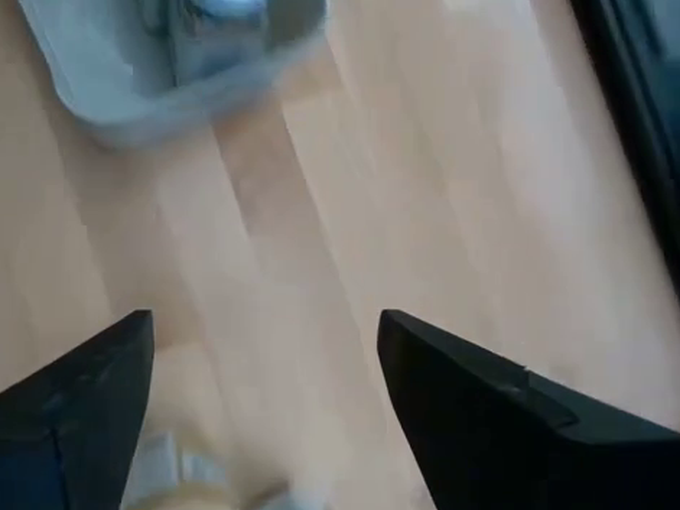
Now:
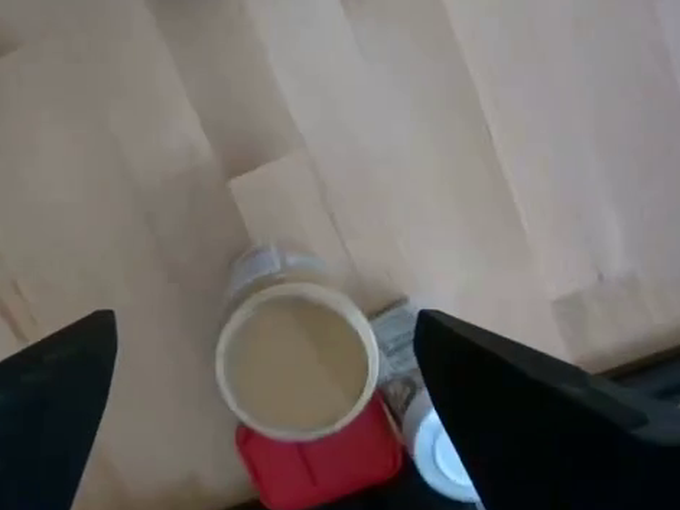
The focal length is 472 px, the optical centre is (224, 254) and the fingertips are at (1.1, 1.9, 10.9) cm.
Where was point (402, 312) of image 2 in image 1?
[281, 503]
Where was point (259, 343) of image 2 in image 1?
out of view
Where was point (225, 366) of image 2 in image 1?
out of view
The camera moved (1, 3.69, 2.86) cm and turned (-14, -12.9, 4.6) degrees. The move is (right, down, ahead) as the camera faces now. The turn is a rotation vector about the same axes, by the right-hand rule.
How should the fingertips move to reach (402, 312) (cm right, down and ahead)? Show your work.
In image 1: (281, 503)
Lens distortion: small
Without the rotation = (281, 503) rotated by (14, 12.9, -4.6) degrees = (399, 370)
Shift in y = 370 − 312 = 58 px
Pixels from centre = 370 − 254 = 116 px
Depth = (focal length × move down − pixels from centre × move ahead) ÷ shift = (472 × 3.69 − 116 × 2.86) ÷ 58 = (1741.68 − 331.76) ÷ 58 = 1409.92 ÷ 58 = 24.3 cm
Right of the camera = (x − centre x) × depth ÷ focal length = (402 − 224) × 24.3 ÷ 472 = 9.2 cm
Down from the camera = (y − centre y) × depth ÷ focal length = (312 − 254) × 24.3 ÷ 472 = 3.0 cm
From the fingertips = (right, down, depth) − fingertips = (9.2, 3.0, 24.3) − (1.1, 1.9, 10.9) = (8.1, 1.1, 13.4) cm
If I closed now, would that point be between the fingertips? no
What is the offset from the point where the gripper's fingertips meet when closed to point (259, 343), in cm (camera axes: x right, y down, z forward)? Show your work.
In image 1: out of view, so can't triangulate
Depth by eye ≈ 16.3 cm
Right of the camera = (x − centre x) × depth ÷ focal length = (259 − 224) × 16.3 ÷ 472 = 1.2 cm
Down from the camera = (y − centre y) × depth ÷ focal length = (343 − 254) × 16.3 ÷ 472 = 3.1 cm
From the fingertips = (right, down, depth) − fingertips = (1.2, 3.1, 16.3) − (1.1, 1.9, 10.9) = (0.1, 1.2, 5.4) cm
If I closed now, would that point be between the fingertips? no
